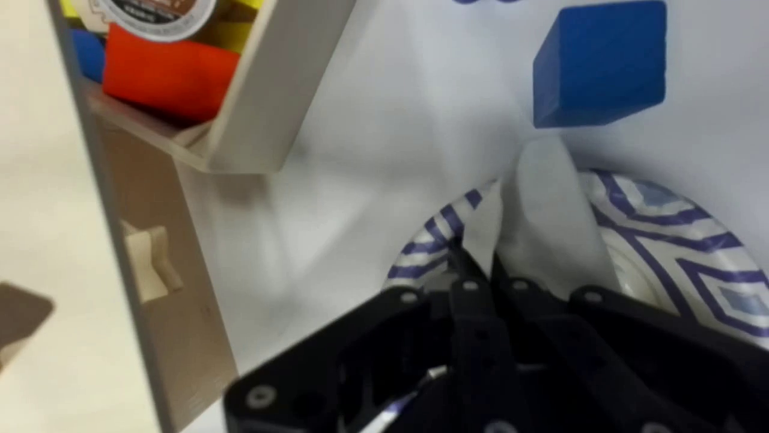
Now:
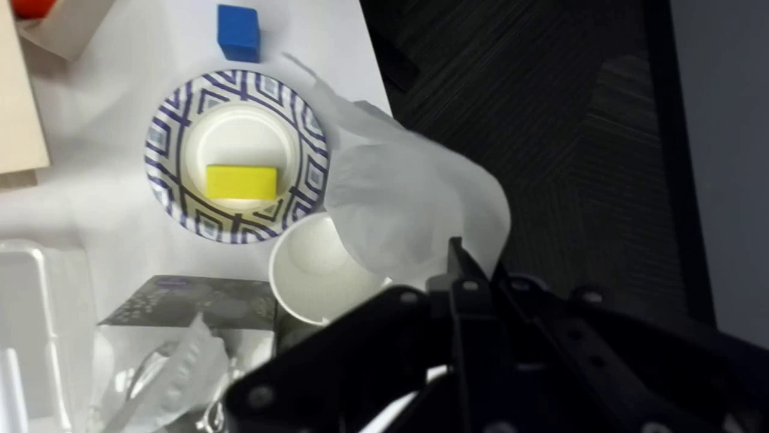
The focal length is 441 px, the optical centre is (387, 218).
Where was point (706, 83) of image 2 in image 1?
out of view
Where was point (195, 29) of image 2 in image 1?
[472, 79]
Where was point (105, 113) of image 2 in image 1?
[325, 255]
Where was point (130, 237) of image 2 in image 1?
out of view
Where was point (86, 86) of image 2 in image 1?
[296, 212]
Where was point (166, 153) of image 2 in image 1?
hidden
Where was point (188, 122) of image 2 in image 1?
hidden
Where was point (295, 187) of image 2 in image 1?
hidden
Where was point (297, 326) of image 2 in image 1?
out of view
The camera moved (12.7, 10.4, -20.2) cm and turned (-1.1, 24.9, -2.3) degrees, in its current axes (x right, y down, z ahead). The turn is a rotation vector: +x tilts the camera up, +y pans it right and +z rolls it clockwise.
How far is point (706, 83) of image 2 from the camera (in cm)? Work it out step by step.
Same point in image 1: out of view, so can't triangulate
Depth by eye ≈ 131.3 cm
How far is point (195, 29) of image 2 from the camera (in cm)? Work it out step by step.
Same point in image 1: (472, 79)
Lens distortion: small
Corrected for the turn = (472, 79) rotated by (1.1, -24.9, 2.3) degrees = (283, 68)
Shift in x = 283 - 195 = 88 px
Pixels from centre = 283 - 387 = -104 px
Depth = (focal length · move right - pixels from centre · move ahead) / shift = (441 · 12.7 - (-104) · (-20.2)) / 88 = (5600.7 - 2100.8) / 88 = 3499.9 / 88 = 39.8 cm
